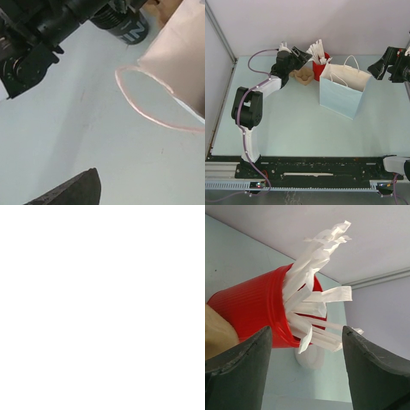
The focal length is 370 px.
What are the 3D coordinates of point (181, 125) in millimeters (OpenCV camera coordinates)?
(142, 41, 667)

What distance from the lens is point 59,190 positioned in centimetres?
12.3

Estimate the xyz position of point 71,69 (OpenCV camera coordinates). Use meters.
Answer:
(-0.062, -0.073, 0.881)

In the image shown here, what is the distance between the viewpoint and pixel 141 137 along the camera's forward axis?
0.712 meters

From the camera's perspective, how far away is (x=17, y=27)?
48.9 cm

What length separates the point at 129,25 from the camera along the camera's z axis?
732 mm

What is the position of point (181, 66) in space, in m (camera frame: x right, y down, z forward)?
(0.098, -0.046, 0.464)

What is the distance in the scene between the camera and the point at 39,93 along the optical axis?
914 millimetres

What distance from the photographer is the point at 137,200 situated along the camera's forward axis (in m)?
0.671

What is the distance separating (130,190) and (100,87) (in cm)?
23.7

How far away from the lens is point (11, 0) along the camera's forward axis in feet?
1.564

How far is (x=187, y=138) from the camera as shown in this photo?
652 mm

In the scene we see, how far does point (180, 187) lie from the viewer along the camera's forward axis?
0.628 metres
